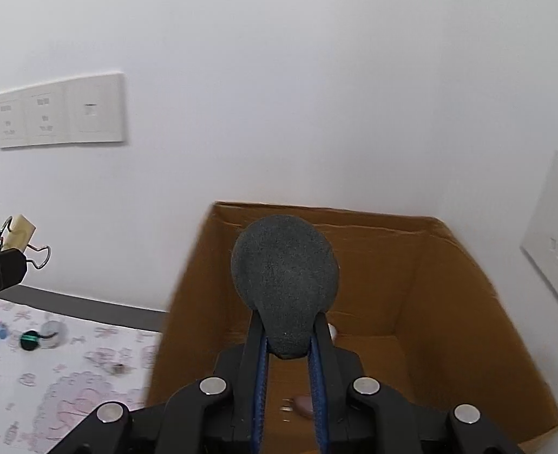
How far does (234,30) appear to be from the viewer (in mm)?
308

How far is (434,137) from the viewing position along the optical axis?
0.353m

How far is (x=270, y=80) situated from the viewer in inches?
13.22

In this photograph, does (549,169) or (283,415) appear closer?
(549,169)

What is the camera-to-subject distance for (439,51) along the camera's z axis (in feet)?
0.986

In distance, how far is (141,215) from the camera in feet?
1.421

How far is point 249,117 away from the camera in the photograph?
1.177 feet

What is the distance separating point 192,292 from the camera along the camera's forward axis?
0.293m

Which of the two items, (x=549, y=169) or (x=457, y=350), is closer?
(x=549, y=169)

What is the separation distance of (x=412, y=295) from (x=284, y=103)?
30.3 cm

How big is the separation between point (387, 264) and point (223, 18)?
0.355 meters

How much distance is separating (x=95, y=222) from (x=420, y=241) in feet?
1.496

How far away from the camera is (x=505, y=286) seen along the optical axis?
9.75 inches

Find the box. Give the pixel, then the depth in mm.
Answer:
(445, 295), 345 mm

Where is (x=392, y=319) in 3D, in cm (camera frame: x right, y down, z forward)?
(17.0, 13.8, 46.7)

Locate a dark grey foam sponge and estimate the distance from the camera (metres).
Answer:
(286, 276), 0.117 metres

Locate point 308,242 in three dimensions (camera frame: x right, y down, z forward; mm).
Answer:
(11, 6, 123)

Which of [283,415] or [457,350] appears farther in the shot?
[283,415]

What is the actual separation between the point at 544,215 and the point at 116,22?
0.462 m
